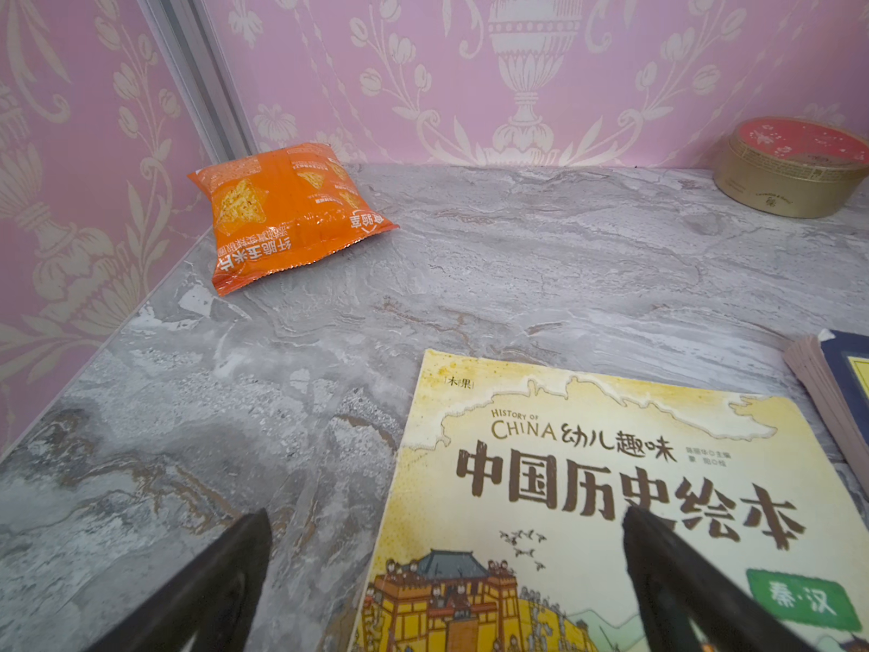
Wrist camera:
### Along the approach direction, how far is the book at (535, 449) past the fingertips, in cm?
Something like 6.6 centimeters.

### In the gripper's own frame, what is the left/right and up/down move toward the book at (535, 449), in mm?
To center the book at (535, 449) on the tool axis, the gripper moves 42 millimeters to the right and 41 millimeters down.

